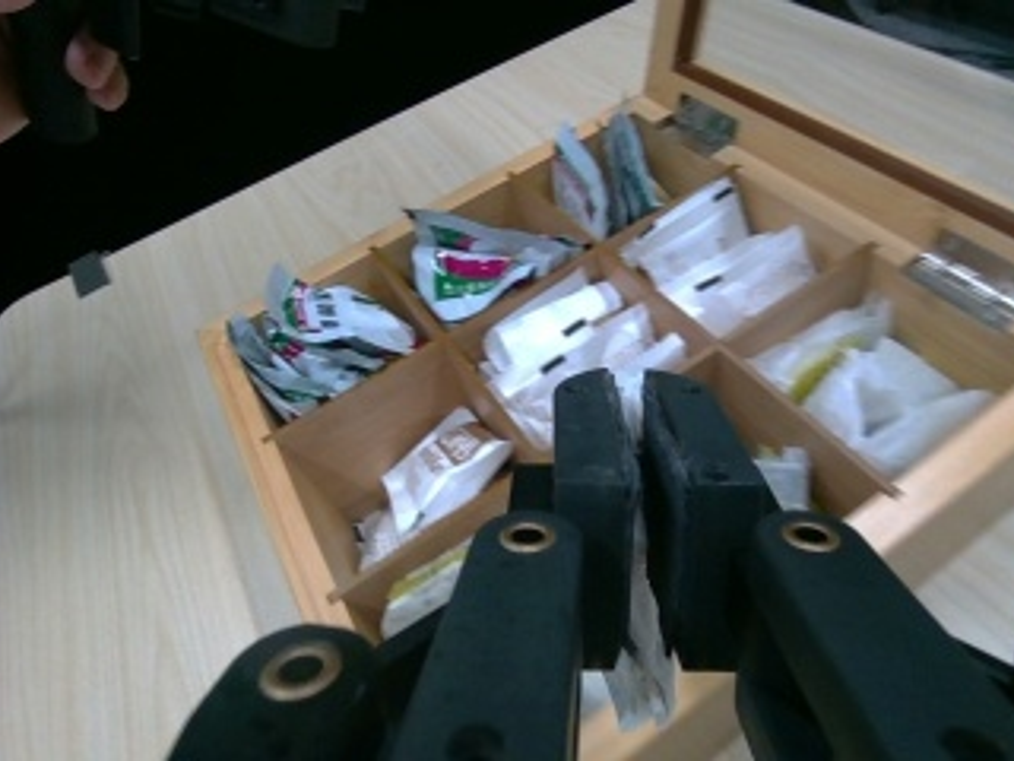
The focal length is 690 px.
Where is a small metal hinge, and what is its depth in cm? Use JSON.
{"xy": [961, 271], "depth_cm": 22.4}
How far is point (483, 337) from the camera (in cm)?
25.7
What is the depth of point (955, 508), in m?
0.189
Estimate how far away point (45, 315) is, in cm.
44.3
